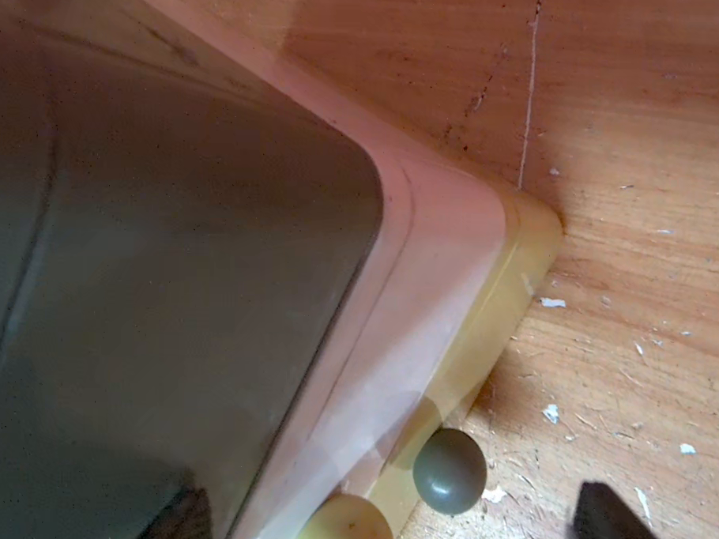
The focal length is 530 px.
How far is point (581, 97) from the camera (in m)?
0.227
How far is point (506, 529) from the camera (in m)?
0.231
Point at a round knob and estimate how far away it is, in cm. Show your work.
Location: (450, 459)
Edges: (420, 451), (481, 492)
Apparent size = √((481 − 420)² + (492 − 451)²) = 73 px
True size ≈ 2.7 cm
Distance = focal length × true size ÷ apparent size = 530 × 2.7 ÷ 73 = 19.6 cm
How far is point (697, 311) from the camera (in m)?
0.199
